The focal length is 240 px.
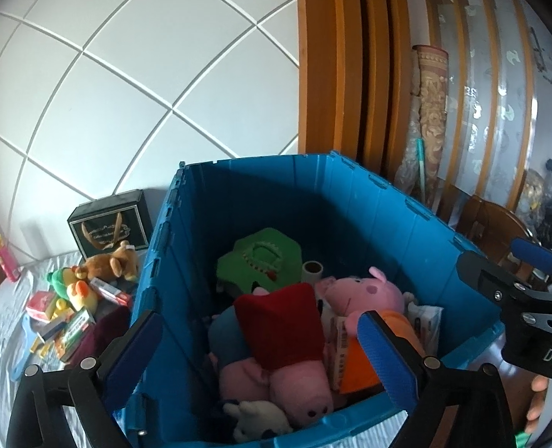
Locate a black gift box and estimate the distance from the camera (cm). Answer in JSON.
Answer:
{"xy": [111, 224], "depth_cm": 63.1}

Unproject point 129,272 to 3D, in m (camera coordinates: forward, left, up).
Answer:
(0.534, 0.387, -0.122)

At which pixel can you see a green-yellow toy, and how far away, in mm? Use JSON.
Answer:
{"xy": [69, 288], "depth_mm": 419}

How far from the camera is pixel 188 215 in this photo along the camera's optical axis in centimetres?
41.3

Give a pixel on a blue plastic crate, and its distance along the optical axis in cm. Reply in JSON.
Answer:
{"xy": [377, 195], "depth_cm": 44.0}

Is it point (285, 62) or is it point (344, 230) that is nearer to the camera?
point (344, 230)

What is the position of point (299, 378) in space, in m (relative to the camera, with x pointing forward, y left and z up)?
(0.210, -0.027, -0.160)

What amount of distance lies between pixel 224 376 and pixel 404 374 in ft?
0.882

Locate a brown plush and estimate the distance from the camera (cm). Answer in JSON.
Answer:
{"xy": [113, 263], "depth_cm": 51.8}

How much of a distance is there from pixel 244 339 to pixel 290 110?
0.798 meters

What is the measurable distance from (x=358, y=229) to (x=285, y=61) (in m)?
0.656

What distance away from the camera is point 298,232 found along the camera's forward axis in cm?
69.9

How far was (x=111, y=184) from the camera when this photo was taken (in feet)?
2.267

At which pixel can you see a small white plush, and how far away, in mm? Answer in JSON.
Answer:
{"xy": [261, 425], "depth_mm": 158}

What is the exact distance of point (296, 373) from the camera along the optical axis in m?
0.217

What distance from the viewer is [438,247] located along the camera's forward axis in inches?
11.75

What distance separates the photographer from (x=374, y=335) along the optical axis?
91mm

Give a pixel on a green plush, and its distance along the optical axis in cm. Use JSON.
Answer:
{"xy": [260, 263], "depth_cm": 51.6}

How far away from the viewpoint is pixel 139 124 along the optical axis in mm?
646

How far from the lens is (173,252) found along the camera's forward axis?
0.265 metres

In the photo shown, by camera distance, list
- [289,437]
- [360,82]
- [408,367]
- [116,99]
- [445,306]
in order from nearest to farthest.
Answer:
[408,367] → [289,437] → [445,306] → [116,99] → [360,82]

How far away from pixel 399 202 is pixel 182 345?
1.298 feet

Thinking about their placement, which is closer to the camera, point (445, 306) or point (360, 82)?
point (445, 306)
